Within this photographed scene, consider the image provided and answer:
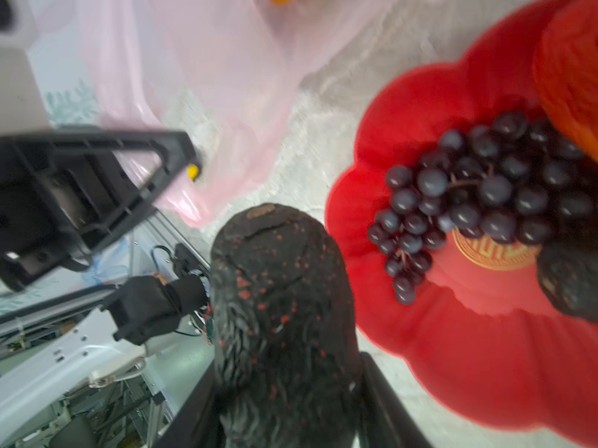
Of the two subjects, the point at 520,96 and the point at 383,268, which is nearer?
the point at 520,96

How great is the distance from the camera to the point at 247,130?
0.342 meters

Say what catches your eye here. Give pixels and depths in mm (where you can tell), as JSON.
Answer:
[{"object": "plastic bag", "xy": [223, 77]}, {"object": "red plate", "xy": [456, 387], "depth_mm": 203}, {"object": "blackish oval fruit", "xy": [281, 310], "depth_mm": 67}]

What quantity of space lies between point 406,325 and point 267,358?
20.2 centimetres

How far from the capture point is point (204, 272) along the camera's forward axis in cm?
45.7

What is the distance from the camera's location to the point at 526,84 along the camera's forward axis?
0.548ft

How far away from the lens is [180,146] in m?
0.128

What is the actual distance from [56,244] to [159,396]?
2.614ft

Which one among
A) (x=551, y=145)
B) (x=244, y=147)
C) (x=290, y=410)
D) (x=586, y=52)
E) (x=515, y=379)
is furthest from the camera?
(x=244, y=147)

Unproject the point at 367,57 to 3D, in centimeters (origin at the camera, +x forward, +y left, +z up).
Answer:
(23.6, -6.3, 14.6)

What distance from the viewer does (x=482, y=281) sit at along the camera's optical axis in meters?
0.215

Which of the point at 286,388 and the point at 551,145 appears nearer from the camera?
the point at 286,388

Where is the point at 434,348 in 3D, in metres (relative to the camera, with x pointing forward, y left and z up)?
(0.219, -0.115, -0.100)

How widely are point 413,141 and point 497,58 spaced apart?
6.8cm

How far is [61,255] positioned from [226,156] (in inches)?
10.37

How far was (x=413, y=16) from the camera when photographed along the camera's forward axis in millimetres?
210

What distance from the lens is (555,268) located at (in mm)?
143

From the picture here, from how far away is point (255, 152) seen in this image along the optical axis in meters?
0.340
